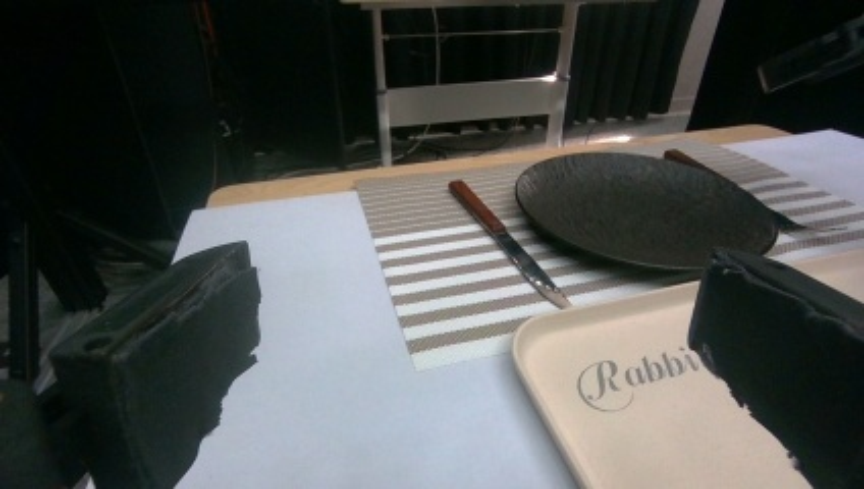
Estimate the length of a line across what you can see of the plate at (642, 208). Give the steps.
Actual size ≈ 20.4 cm
Edges: (519, 207), (776, 216)
Size in pixels = sqrt((776 - 519)^2 + (216 - 207)^2) = 257 px
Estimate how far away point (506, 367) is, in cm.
25.7
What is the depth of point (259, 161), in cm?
206.5
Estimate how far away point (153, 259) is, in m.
1.236
